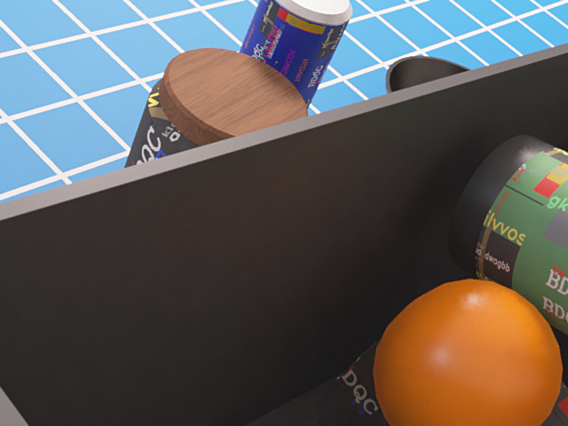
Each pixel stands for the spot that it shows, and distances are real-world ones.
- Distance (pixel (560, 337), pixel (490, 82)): 22 centimeters
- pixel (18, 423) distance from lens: 24 centimeters
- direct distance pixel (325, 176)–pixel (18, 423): 19 centimeters
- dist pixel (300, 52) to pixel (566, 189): 23 centimeters
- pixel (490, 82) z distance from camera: 44 centimeters
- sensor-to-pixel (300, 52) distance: 62 centimeters
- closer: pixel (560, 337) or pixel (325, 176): Pixel (325, 176)
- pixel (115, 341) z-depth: 38 centimeters
